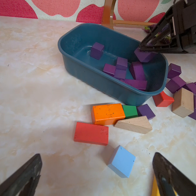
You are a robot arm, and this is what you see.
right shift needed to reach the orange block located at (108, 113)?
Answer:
Yes.
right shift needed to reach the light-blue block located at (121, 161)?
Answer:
Yes.
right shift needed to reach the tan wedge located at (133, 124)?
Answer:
Yes.
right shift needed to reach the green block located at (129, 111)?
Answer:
Yes.
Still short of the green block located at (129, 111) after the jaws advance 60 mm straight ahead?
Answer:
Yes.
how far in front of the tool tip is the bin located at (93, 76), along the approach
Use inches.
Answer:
Approximately 6.3 in.
